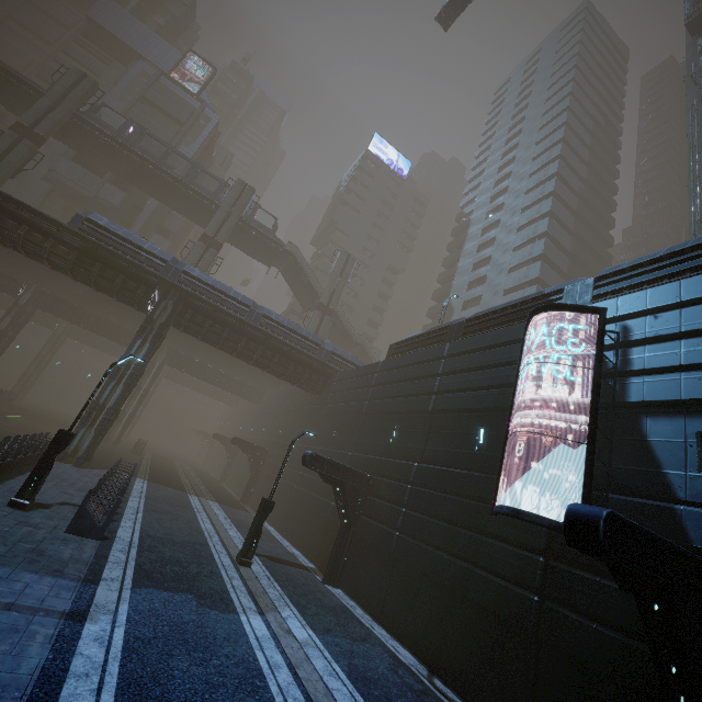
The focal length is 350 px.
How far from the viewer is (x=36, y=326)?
62.8m

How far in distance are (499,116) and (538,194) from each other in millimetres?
29488

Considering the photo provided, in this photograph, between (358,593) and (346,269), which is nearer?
(358,593)

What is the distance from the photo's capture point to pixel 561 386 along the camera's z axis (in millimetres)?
11039

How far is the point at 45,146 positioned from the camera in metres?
45.2

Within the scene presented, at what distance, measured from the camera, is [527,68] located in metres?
59.9

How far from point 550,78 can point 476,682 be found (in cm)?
6972

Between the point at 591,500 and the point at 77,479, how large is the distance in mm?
21390

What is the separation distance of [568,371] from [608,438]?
2684 mm

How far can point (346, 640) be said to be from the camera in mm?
10383

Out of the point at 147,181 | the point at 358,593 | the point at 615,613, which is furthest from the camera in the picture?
the point at 147,181

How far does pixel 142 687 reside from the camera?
221 inches

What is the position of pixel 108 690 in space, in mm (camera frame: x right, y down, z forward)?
(-3672, 5131, 5305)

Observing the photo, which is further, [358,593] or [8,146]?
[8,146]

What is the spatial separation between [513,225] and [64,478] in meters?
46.5

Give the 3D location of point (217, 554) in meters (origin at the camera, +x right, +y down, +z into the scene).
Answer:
(-5.27, 8.04, 13.88)

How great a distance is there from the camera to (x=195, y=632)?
25.5 feet

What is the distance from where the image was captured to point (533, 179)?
141ft

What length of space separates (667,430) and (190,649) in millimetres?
11656

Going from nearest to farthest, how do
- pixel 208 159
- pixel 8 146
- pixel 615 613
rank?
pixel 615 613
pixel 8 146
pixel 208 159

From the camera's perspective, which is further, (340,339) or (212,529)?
(340,339)

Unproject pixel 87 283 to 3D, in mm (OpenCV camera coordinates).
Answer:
(-17309, -4426, 23031)

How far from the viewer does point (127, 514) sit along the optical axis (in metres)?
14.6
